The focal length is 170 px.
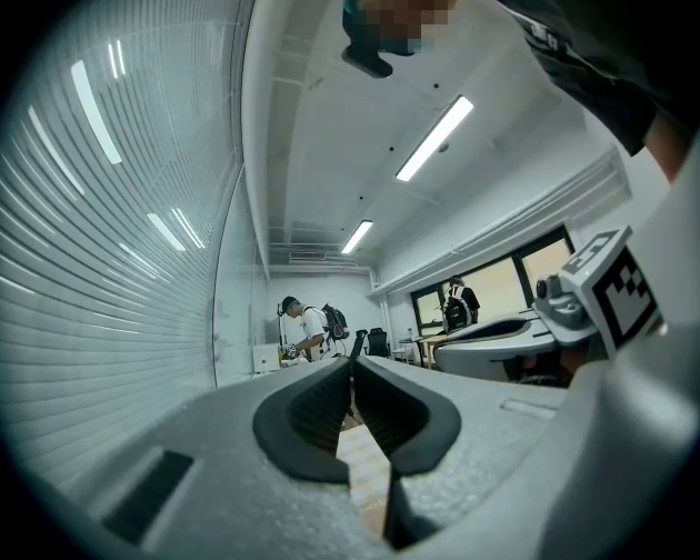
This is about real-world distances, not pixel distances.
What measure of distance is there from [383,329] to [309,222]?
11.591 feet

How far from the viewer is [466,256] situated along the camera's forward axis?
2.619m

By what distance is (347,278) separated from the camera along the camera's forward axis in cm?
492.5

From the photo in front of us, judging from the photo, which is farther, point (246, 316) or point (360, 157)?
point (360, 157)

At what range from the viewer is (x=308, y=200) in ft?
9.516

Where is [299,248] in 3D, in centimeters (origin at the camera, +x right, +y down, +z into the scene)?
(-130.4, -81.6, 419.9)

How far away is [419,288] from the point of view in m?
4.079

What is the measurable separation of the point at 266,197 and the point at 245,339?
2.362 meters

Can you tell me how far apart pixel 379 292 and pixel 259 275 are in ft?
10.408

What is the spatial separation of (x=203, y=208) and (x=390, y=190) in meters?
2.927

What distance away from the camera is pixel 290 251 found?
4014mm

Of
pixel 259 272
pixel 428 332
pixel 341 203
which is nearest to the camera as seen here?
pixel 259 272

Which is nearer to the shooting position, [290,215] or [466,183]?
[466,183]

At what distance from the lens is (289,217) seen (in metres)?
3.186

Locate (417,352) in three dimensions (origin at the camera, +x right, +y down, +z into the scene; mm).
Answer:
(1660, 1814, 3830)

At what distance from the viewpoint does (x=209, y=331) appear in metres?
0.648

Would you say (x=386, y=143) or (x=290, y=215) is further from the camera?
(x=290, y=215)

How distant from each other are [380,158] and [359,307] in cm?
368.7

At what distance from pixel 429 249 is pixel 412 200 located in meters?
1.062

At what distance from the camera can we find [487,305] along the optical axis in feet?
8.417

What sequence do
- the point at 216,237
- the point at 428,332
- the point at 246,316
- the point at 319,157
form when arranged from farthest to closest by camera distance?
1. the point at 428,332
2. the point at 319,157
3. the point at 246,316
4. the point at 216,237

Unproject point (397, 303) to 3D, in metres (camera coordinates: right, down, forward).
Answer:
(1.329, 0.677, 4.618)

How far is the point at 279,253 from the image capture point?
4.237m
